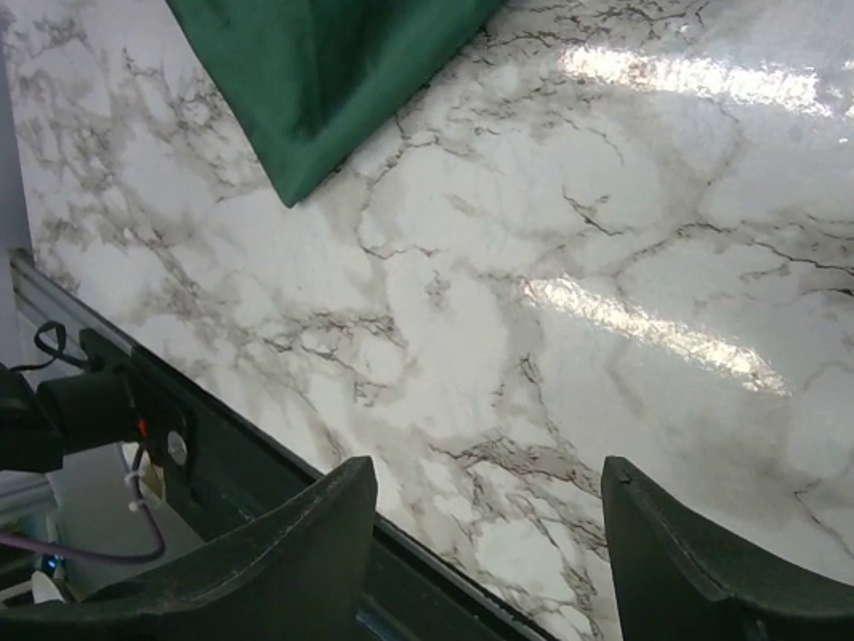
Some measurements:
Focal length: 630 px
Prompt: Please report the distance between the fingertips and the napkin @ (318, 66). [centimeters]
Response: 23.3

